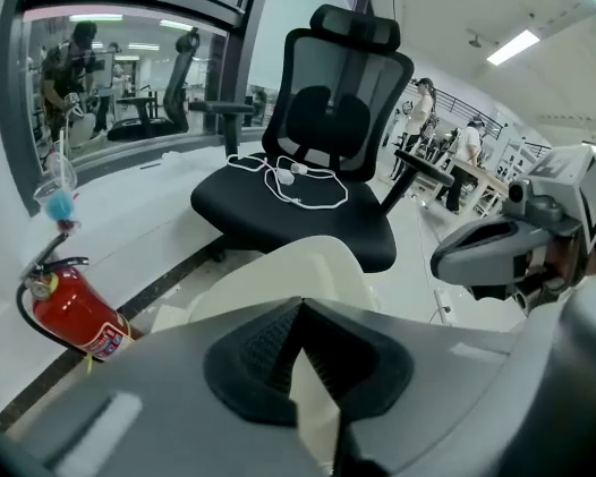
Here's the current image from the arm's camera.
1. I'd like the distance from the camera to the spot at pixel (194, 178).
50.7 cm
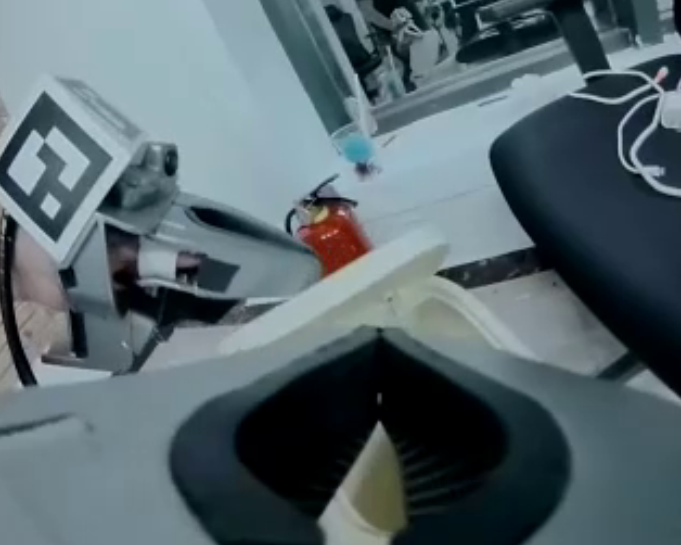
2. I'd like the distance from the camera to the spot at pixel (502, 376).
7.8 cm
